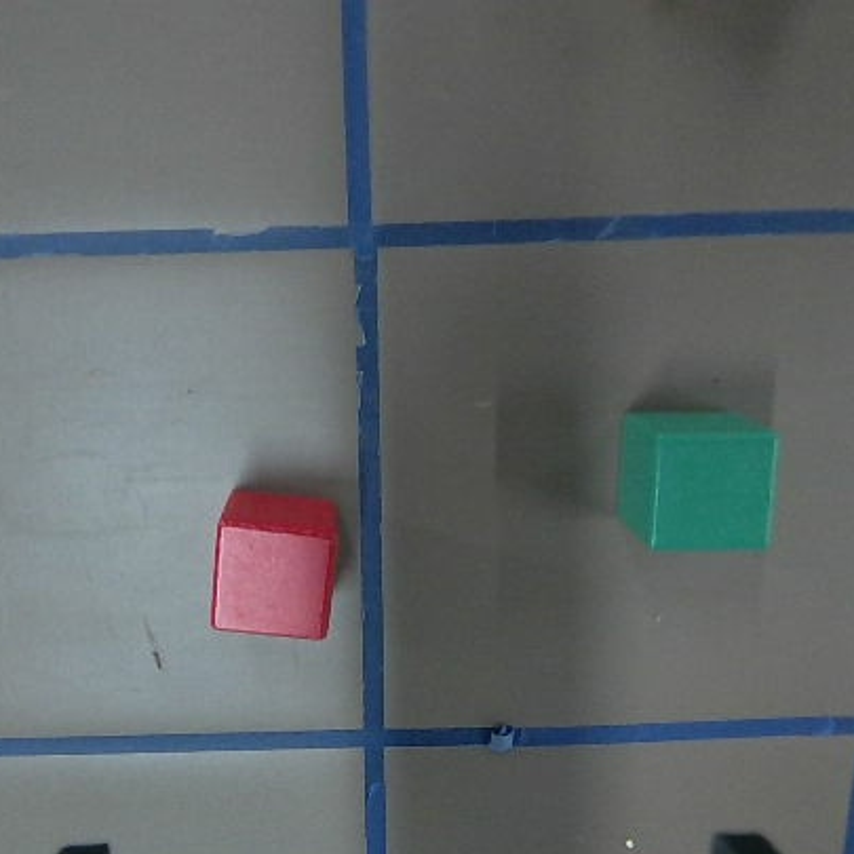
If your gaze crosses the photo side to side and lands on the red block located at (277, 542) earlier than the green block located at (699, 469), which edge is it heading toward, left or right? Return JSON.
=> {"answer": "right"}
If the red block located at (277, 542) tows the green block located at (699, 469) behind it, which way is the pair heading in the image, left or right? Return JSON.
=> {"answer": "left"}
